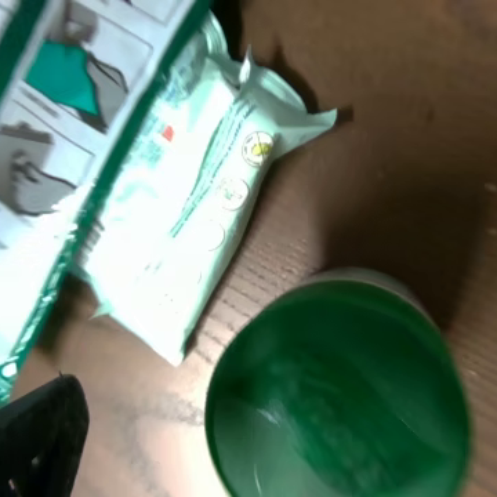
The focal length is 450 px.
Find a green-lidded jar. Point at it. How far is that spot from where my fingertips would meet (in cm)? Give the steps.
Where the fingertips would meet: at (302, 411), depth ~ 9.5 cm
Green-lidded jar: at (337, 407), depth ~ 10.6 cm
Ahead = object depth - fingertip depth = 10.6 - 9.5 = 1.1 cm
Right of the fingertips ~ 0.8 cm
Down from the fingertips ~ 0.3 cm
Total distance = sqrt(ahead**2 + right**2 + down**2) = sqrt(1.1**2 + 0.8**2 + 0.3**2) = 1.4 cm
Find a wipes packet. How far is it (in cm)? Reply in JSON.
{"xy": [229, 119], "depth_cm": 16.4}
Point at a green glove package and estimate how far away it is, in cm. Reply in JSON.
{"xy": [24, 87], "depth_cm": 18.3}
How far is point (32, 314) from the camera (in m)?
0.18
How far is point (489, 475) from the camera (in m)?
0.18
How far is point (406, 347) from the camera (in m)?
0.11
